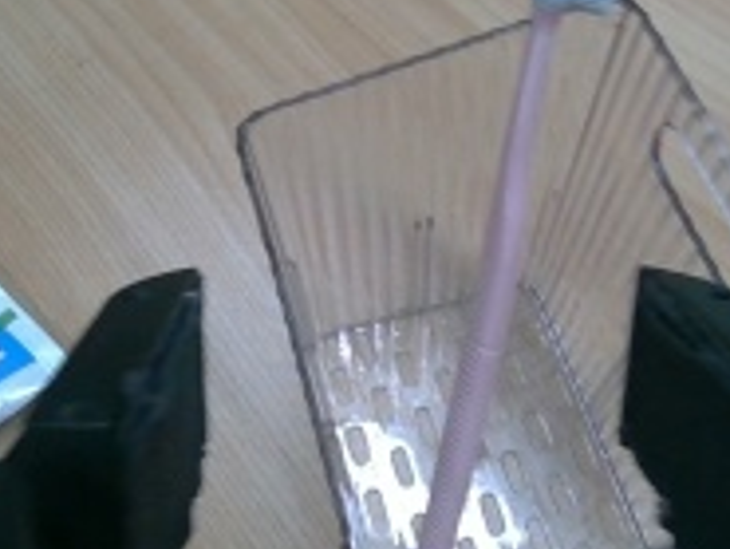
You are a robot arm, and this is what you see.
1. which one is more distant the point at (96, 100) or the cup at (455, 207)
(A) the point at (96, 100) (B) the cup at (455, 207)
A
2. In terms of distance from the camera, by what margin does the point at (179, 33) exceed the point at (436, 353)?
(A) 0.217m (B) 0.071m (C) 0.381m (D) 0.124m
B
3. How far is the cup at (455, 207) to the point at (720, 325)?
(A) 0.074m (B) 0.150m (C) 0.018m (D) 0.036m
B
4. Depth-wise, the point at (688, 310) or the point at (475, 45): which comes first?
(A) the point at (688, 310) (B) the point at (475, 45)
A
5. The point at (720, 325) is how far from the camera?
(A) 0.088m (B) 0.043m
A
6. distance from camera to the point at (589, 503)?
(A) 0.524m (B) 0.247m (C) 1.114m
B
7. The point at (589, 503) and the point at (96, 100): distance?
(A) 0.227m (B) 0.112m
A
